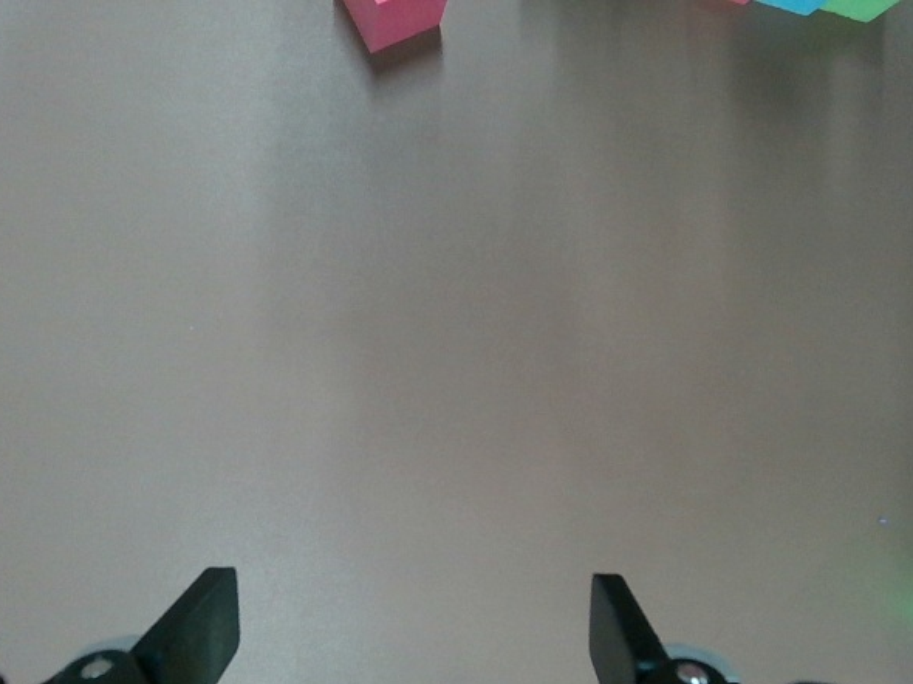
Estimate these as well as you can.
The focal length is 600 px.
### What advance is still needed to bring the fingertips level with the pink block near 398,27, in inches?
Close to 11.2 inches.

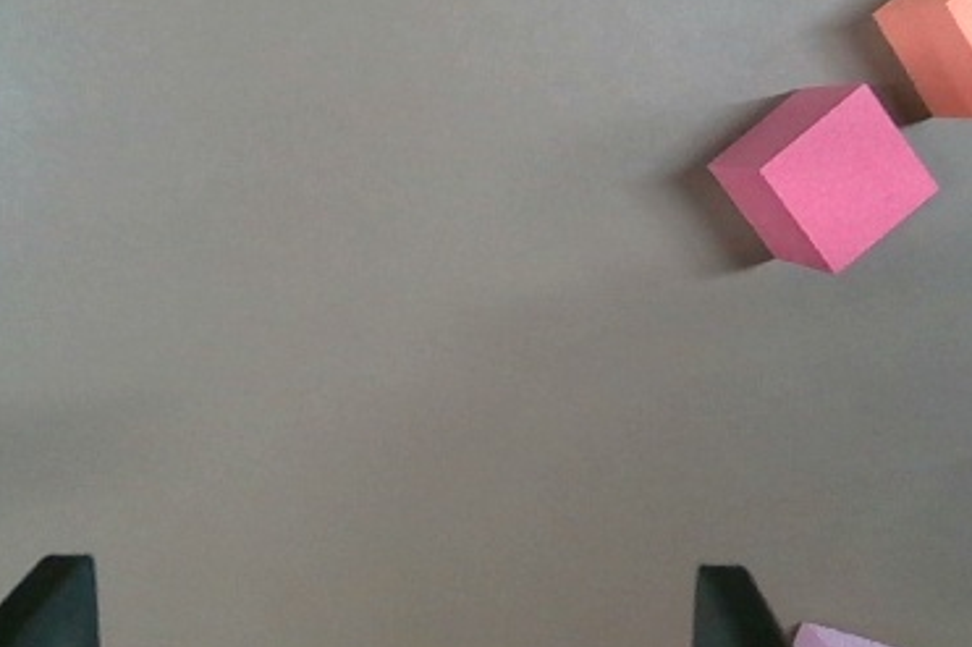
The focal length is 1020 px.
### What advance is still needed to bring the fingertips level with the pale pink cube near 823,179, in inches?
Close to 10.9 inches.

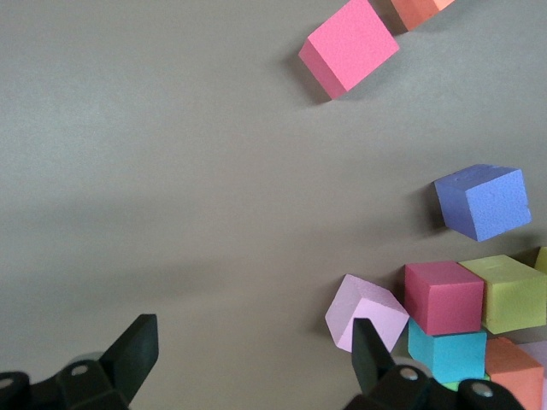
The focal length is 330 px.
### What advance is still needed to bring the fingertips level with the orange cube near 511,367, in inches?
Close to 8.2 inches.

